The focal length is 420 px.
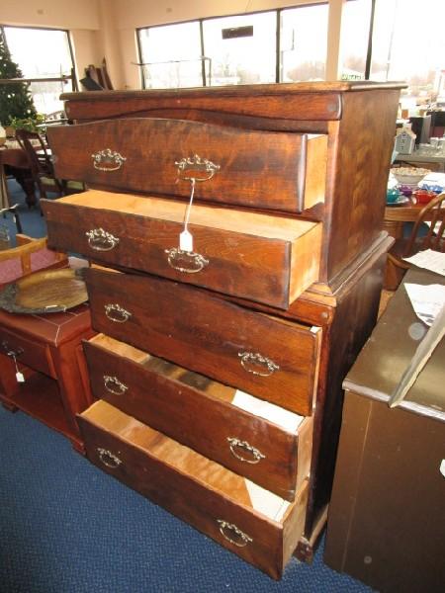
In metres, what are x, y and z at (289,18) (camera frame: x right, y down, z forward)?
(1.03, -4.31, 6.45)

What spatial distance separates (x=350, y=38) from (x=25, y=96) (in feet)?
16.8

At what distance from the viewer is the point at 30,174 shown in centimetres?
489

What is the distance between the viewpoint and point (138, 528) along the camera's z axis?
4.13 feet

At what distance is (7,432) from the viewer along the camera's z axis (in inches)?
64.4

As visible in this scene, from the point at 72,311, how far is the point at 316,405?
908 millimetres

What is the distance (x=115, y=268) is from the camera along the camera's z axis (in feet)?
3.69

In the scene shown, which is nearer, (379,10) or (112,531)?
(112,531)

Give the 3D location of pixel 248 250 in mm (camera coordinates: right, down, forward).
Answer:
(44, -78, 703)

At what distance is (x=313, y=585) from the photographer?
1.10 m

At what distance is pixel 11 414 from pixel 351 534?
1.39m

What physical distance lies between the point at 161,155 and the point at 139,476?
884 mm

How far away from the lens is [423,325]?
39.8 inches

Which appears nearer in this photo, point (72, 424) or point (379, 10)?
point (72, 424)

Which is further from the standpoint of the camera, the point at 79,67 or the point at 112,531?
the point at 79,67

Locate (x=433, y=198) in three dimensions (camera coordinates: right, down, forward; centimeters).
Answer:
(104, -49, 206)

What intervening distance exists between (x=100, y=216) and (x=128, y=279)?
168 mm

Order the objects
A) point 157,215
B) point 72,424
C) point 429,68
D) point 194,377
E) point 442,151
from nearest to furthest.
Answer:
point 157,215 → point 194,377 → point 72,424 → point 442,151 → point 429,68

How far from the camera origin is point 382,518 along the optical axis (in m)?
0.95

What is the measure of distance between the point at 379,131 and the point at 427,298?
0.49 meters

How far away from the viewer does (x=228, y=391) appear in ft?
3.80

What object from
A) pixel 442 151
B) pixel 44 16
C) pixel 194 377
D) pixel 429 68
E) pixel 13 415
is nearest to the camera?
pixel 194 377

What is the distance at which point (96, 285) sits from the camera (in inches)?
42.5
